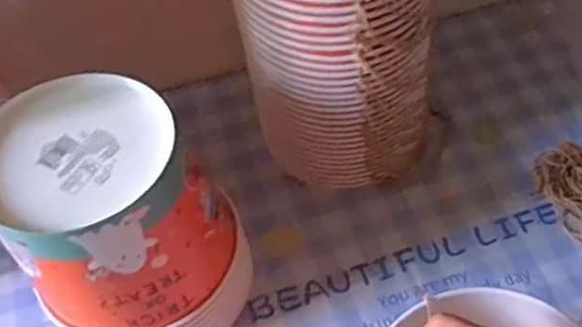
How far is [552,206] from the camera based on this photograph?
1.945ft

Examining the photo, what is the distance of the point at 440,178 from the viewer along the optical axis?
632 millimetres

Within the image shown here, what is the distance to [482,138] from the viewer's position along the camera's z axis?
0.662m

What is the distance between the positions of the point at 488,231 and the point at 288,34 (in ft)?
0.865

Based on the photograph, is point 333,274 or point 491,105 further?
point 491,105

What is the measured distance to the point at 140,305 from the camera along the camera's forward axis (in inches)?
19.27

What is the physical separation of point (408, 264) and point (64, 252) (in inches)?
11.48

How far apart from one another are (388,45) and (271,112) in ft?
0.517

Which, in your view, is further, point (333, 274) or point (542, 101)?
point (542, 101)

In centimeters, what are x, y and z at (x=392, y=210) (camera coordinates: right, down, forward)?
(9.9, 4.6, 61.1)

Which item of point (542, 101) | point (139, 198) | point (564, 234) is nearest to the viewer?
point (139, 198)

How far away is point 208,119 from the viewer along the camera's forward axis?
693mm

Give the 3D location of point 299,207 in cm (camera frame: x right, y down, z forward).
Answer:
(1.1, 4.3, 62.7)

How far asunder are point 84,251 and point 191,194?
7.7cm

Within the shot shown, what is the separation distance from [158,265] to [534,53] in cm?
48.9

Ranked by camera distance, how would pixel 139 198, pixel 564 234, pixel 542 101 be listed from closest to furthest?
1. pixel 139 198
2. pixel 564 234
3. pixel 542 101

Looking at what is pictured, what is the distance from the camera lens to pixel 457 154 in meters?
0.651

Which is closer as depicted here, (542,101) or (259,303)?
(259,303)

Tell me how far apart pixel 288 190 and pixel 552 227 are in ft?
0.857

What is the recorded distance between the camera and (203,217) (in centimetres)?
49.8

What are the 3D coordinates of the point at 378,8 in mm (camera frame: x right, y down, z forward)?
(64, -110, 463)

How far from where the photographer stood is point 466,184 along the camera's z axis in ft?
2.059

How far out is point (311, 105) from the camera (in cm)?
56.5
